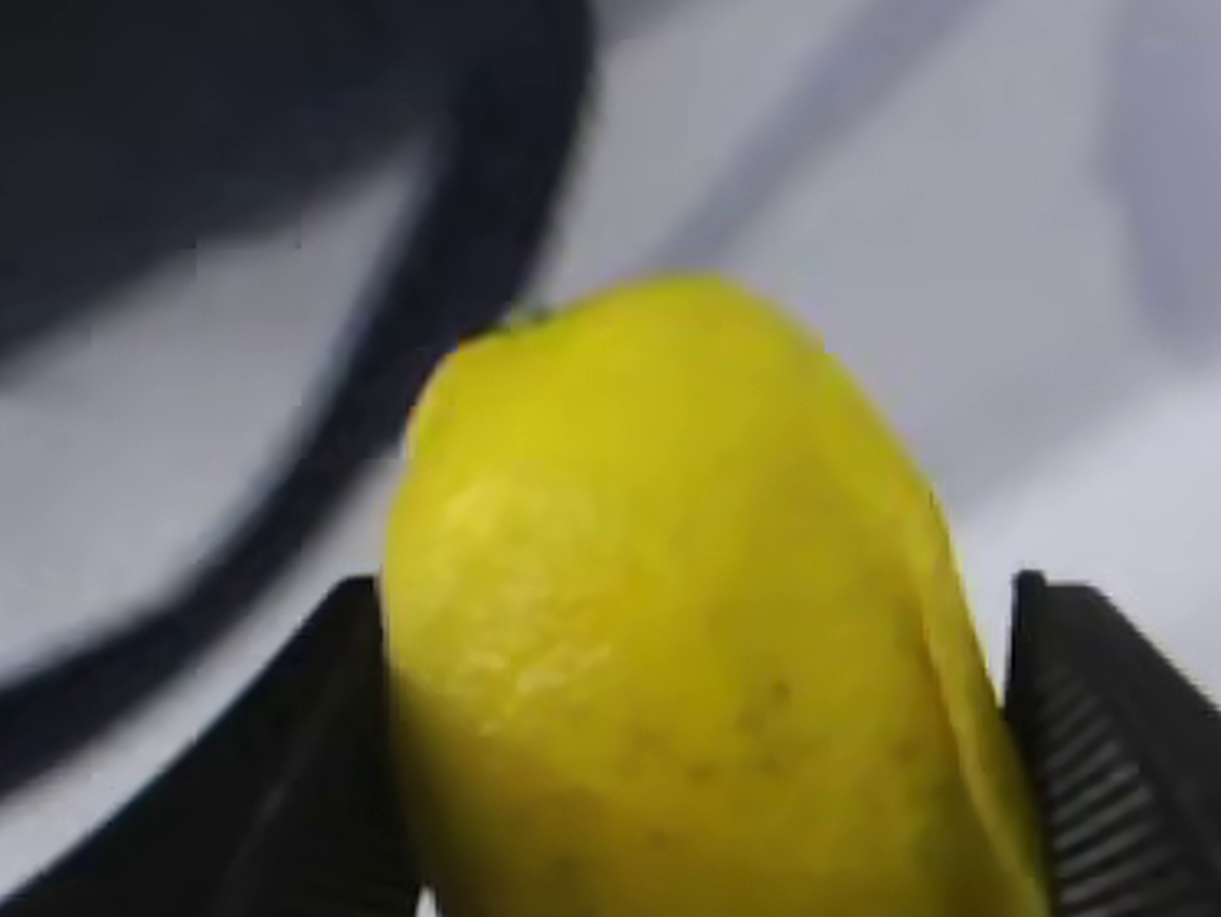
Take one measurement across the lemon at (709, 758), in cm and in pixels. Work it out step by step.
Actual size ≈ 3.9 cm
Edges: (417, 848), (983, 675)
Apparent size = sqrt((983 - 417)^2 + (848 - 675)^2) = 592 px
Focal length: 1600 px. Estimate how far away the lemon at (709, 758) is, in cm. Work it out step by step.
Distance = focal length * actual size / apparent size = 1600 * 3.9 / 592 = 10.5 cm
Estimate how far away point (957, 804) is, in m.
0.102
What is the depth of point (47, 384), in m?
0.266
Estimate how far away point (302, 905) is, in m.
0.084
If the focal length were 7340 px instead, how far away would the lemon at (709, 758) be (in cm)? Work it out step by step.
Distance = focal length * actual size / apparent size = 7340 * 3.9 / 592 = 48.4 cm
